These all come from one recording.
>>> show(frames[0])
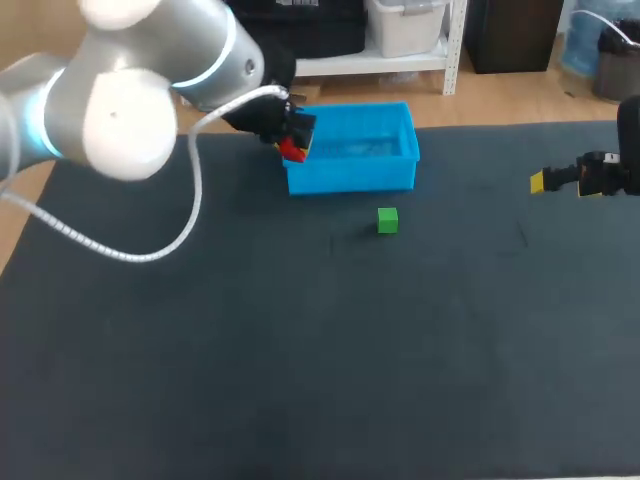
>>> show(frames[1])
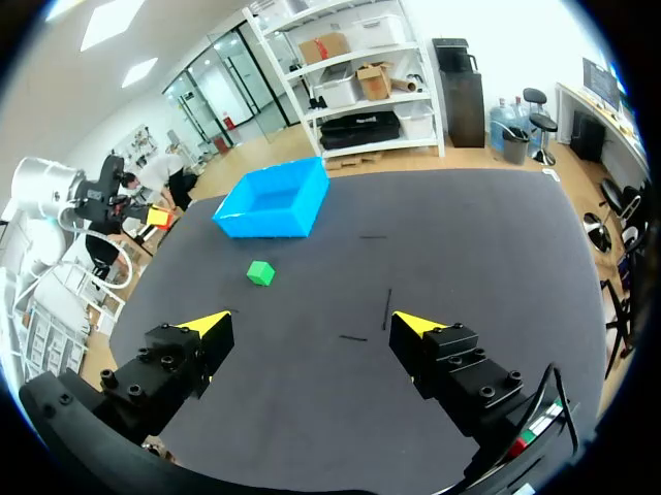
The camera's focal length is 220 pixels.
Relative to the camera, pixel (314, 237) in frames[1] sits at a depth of 396 mm.
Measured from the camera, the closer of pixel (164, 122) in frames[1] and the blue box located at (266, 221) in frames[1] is the blue box located at (266, 221) in frames[1].
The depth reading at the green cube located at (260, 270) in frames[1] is 351 mm.
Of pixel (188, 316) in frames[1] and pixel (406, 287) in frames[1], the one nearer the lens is pixel (406, 287) in frames[1].
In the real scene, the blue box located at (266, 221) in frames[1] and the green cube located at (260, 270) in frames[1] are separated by 96 mm, point to point.
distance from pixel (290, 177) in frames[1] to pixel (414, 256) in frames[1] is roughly 334 mm
